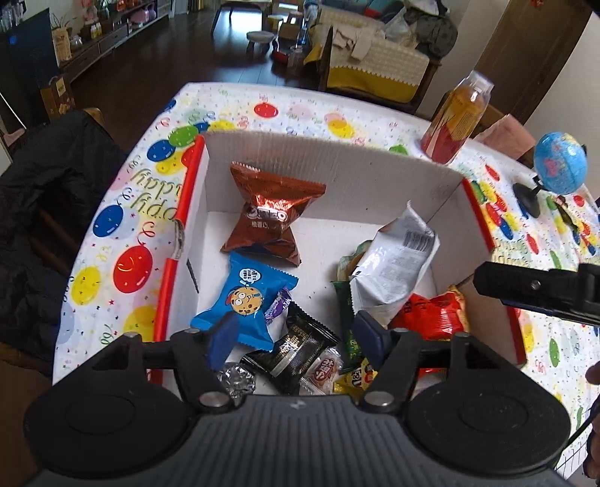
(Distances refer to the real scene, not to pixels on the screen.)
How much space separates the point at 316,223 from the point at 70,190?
396mm

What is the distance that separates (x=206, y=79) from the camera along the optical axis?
1.790 meters

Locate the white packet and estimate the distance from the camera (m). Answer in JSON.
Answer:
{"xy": [395, 269], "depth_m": 0.235}

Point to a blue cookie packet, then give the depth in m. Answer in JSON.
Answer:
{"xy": [247, 299], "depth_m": 0.223}

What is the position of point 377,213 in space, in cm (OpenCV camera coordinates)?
(9.6, -4.3, 32.4)

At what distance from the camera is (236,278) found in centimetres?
24.0

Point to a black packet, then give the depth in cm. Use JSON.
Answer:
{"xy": [296, 350], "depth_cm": 21.8}

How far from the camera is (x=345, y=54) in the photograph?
1.507m

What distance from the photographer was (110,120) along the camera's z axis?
4.542ft

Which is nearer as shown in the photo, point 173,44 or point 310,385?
point 310,385

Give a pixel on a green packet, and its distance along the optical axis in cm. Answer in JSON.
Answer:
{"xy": [343, 299], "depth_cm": 25.5}

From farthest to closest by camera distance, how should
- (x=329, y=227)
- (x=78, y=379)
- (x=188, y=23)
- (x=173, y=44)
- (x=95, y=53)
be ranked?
(x=188, y=23) → (x=173, y=44) → (x=95, y=53) → (x=329, y=227) → (x=78, y=379)

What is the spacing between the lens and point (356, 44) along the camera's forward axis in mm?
1419

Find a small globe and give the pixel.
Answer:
[558,163]

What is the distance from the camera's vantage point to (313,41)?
5.830ft

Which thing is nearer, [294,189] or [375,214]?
[294,189]

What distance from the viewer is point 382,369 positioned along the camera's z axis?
0.073 metres

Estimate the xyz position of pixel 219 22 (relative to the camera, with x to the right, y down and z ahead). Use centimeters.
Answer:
(-99.8, -293.4, 262.5)

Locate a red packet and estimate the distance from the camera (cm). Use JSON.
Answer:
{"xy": [431, 316], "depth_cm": 23.0}

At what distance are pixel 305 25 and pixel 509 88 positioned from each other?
2088mm

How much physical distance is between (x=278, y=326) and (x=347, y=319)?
0.064 meters

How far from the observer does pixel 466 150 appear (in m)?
0.520

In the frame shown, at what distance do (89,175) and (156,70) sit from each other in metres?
2.137
